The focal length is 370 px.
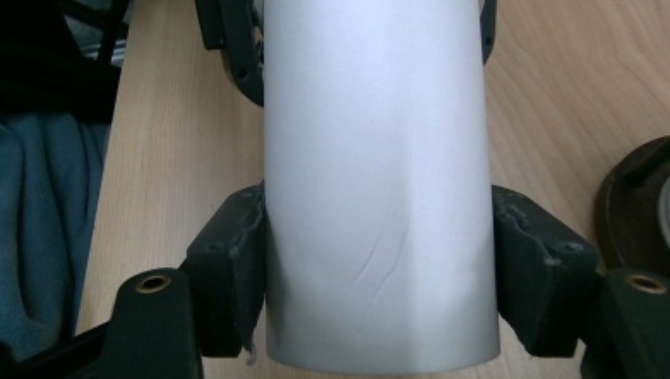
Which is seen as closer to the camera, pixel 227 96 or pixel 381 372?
pixel 381 372

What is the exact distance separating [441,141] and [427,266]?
0.026 metres

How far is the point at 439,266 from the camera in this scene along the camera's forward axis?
0.073 metres

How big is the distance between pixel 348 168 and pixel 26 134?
235mm

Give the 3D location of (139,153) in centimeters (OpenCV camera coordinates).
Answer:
(-11.1, -2.0, 21.4)

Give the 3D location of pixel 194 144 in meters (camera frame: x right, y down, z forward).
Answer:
(-0.080, -0.025, 0.213)

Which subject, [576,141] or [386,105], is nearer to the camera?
[386,105]

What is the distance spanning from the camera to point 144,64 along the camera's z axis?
0.816 ft

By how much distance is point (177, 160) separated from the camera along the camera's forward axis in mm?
210

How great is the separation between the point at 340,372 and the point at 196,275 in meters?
0.033

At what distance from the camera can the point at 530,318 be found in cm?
7.1

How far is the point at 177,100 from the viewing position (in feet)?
0.757

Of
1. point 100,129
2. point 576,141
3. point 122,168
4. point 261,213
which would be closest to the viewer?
point 261,213

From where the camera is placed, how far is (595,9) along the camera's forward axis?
0.233 m

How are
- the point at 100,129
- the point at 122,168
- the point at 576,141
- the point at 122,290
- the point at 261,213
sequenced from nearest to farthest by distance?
the point at 122,290 → the point at 261,213 → the point at 576,141 → the point at 122,168 → the point at 100,129

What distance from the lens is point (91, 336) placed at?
0.217ft

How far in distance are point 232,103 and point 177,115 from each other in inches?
1.32

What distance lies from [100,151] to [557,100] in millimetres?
291

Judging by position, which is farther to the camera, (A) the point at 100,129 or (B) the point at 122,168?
(A) the point at 100,129

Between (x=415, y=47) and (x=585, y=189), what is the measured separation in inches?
5.89

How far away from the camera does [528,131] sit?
0.196 meters

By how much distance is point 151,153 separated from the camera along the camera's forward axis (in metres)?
0.214

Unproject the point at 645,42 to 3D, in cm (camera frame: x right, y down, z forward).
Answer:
(18.5, -8.8, 21.7)
